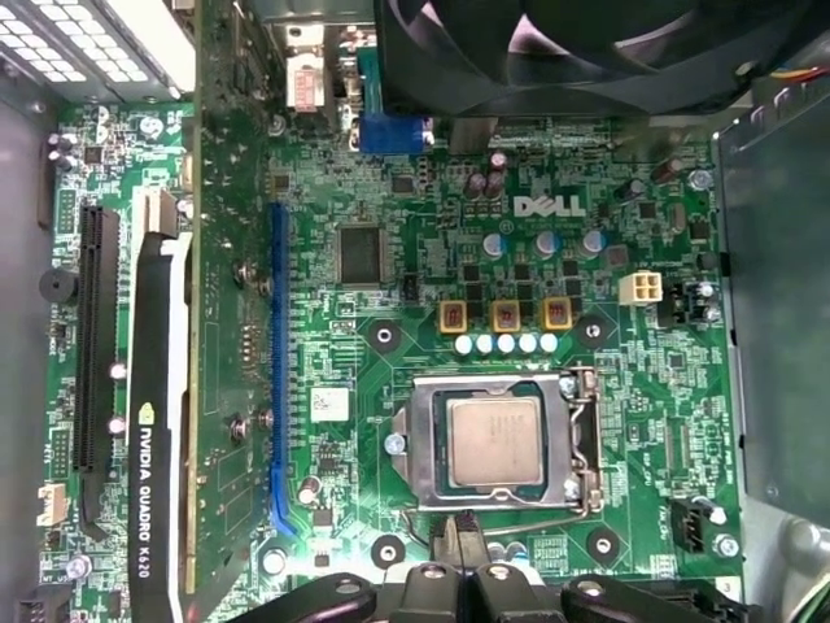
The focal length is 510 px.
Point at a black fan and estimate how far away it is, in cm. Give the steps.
Pixel: (457, 57)
Edge pixels: (381, 58), (785, 58)
Size in pixels = 785 - 381 = 404 px
Real size ≈ 9.4 cm
Depth = focal length * real size / size in pixels = 510 * 9.4 / 404 = 11.9 cm
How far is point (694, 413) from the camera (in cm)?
18.4
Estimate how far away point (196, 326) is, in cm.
11.2
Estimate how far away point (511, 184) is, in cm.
19.0
